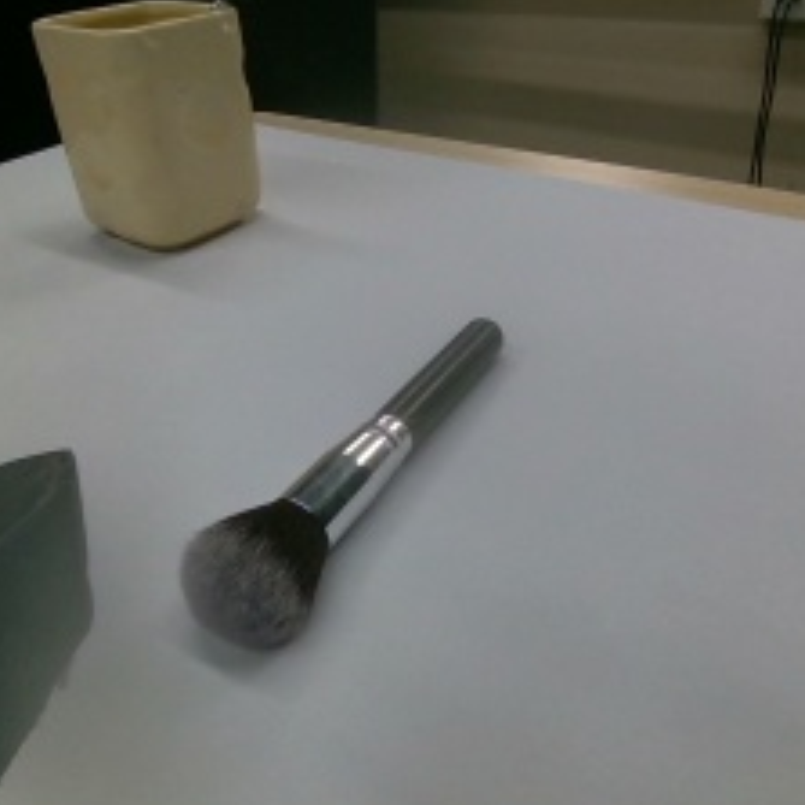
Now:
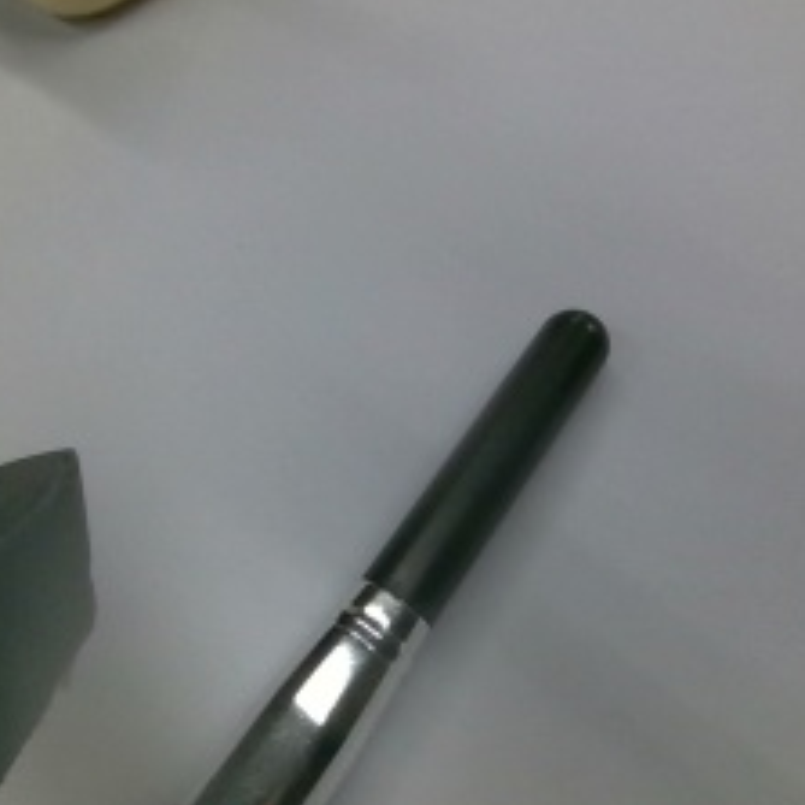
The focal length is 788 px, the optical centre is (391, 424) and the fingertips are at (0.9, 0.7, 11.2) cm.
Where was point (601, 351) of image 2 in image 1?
[498, 336]
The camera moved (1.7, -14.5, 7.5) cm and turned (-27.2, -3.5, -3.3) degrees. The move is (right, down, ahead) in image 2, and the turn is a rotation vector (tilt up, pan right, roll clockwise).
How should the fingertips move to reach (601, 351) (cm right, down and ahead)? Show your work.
In image 1: (498, 336)
Lens distortion: small
With the camera's turn undone = (498, 336) rotated by (27.2, 3.5, 3.3) degrees = (592, -93)
Parallax in y = -93 − 351 = -444 px
Pixels from centre = -93 − 424 = -517 px
Depth = (focal length × move down − pixels from centre × move ahead) ÷ parallax = (788 × (-14.5) − (-517) × 7.5) ÷ (-444) = (-11426 − (-3877.5)) ÷ (-444) = -7548.5 ÷ (-444) = 17.0 cm
Right of the camera = (x − centre x) × depth ÷ focal length = (601 − 391) × 17.0 ÷ 788 = 4.5 cm
Down from the camera = (y − centre y) × depth ÷ focal length = (351 − 424) × 17.0 ÷ 788 = -1.6 cm
Offset = (right, down, depth) − fingertips = (4.5, -1.6, 17.0) − (0.9, 0.7, 11.2) = (3.6, -2.3, 5.8) cm
Is that point where the fingertips would close? no
